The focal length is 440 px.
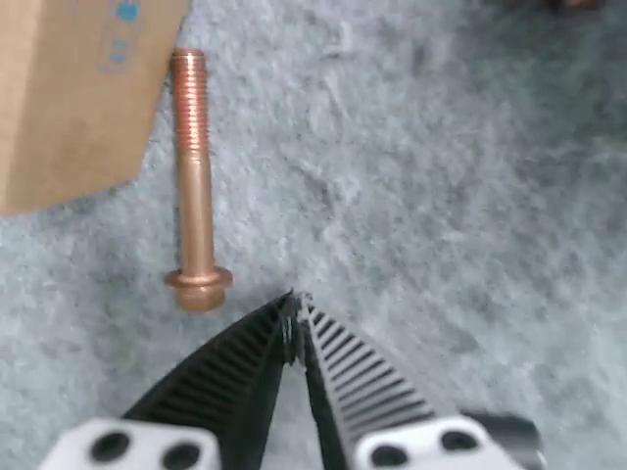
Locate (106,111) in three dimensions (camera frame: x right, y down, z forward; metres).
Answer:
(-0.050, -0.030, 0.106)

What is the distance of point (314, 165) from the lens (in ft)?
0.418

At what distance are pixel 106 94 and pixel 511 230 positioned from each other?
11.0cm

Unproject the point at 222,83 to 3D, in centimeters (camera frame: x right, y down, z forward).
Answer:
(-2.6, -4.3, 12.5)

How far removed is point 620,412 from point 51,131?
0.170 m

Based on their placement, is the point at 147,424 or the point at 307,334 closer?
the point at 147,424

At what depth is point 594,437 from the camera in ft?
0.448

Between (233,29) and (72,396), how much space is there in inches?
5.88

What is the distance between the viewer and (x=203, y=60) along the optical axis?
0.394 ft

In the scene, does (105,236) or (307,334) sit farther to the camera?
(105,236)

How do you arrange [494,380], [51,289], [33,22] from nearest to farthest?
[33,22] < [494,380] < [51,289]

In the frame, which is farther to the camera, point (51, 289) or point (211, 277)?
point (51, 289)

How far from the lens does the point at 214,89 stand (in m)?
0.126

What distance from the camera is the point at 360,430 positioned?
77mm

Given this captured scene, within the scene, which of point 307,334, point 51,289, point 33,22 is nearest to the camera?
point 33,22

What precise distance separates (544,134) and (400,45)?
4.4 cm

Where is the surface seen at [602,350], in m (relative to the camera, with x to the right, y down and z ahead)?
(0.083, 0.033, 0.128)

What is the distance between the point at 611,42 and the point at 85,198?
0.509ft

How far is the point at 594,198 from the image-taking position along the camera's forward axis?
116 mm

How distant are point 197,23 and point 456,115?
0.244 feet

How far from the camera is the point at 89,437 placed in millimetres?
71

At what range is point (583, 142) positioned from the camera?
113 mm

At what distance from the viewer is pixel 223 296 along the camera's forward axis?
0.452 feet
